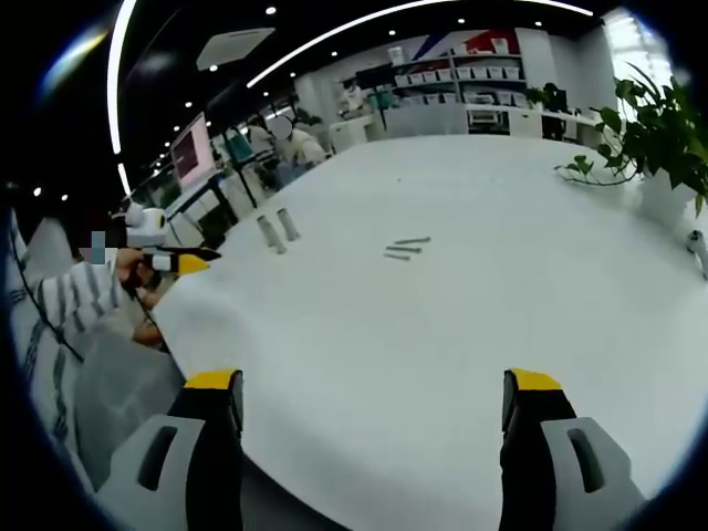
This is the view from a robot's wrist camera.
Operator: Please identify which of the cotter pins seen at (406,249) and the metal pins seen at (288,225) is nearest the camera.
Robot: cotter pins
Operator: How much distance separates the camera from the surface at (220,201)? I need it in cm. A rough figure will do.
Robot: 84
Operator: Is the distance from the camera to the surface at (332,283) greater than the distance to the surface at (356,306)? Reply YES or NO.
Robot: YES.
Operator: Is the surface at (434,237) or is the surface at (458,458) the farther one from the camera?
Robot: surface at (434,237)
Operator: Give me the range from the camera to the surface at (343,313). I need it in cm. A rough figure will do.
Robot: 27
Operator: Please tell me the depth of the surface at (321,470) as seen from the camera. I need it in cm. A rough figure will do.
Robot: 14
